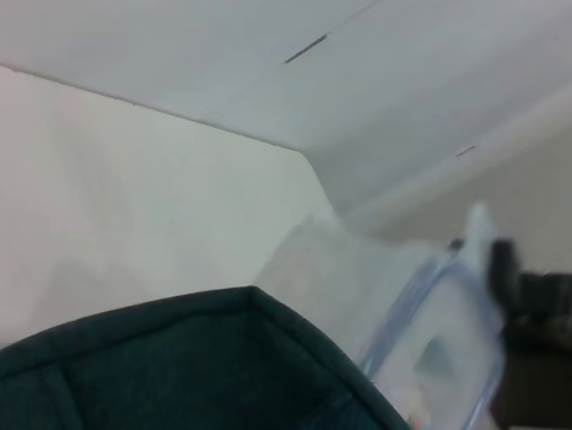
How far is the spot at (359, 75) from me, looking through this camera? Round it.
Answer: About 0.74 m
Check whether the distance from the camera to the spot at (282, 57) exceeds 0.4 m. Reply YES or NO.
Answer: YES
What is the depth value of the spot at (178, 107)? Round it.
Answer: About 0.63 m
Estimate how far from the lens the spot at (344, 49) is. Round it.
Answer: About 0.66 m
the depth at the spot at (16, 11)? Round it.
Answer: About 0.43 m
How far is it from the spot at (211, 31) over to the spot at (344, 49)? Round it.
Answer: About 0.17 m
